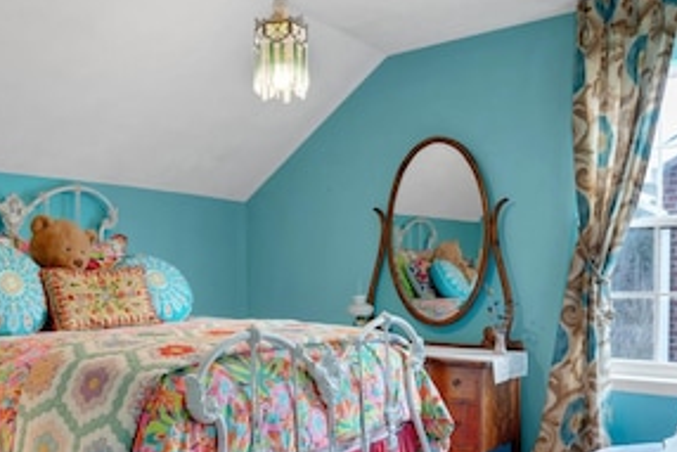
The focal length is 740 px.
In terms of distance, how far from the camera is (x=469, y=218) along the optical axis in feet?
14.0

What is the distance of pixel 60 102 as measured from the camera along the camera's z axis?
143 inches

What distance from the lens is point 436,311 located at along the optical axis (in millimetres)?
4344

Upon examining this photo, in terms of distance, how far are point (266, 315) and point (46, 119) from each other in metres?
2.09

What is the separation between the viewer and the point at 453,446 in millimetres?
3688

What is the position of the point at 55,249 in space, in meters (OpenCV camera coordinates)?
(-1.34, 0.12, 3.40)

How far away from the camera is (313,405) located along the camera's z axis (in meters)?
2.44

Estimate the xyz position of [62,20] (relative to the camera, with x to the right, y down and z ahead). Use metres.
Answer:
(-1.22, -0.89, 3.26)

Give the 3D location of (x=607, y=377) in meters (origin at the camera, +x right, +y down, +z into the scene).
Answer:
(1.32, 0.76, 3.67)

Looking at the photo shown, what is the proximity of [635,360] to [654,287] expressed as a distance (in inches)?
15.2

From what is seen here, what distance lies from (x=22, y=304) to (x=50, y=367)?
2.93 ft

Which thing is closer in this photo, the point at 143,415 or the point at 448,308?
the point at 143,415

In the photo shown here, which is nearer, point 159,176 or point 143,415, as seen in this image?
point 143,415

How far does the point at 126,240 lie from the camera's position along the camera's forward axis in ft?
13.6

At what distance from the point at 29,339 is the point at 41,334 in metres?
0.22

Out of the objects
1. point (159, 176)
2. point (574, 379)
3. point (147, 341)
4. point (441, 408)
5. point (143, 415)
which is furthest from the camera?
point (159, 176)

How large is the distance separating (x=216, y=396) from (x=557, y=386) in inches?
88.4

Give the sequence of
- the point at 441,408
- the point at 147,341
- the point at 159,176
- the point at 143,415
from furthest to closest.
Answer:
the point at 159,176 > the point at 441,408 > the point at 147,341 > the point at 143,415

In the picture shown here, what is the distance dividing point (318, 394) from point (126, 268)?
1.50 meters

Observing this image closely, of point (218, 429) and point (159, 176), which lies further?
point (159, 176)

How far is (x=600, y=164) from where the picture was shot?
380 cm

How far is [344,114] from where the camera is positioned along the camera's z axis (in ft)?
15.9

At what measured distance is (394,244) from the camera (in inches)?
179
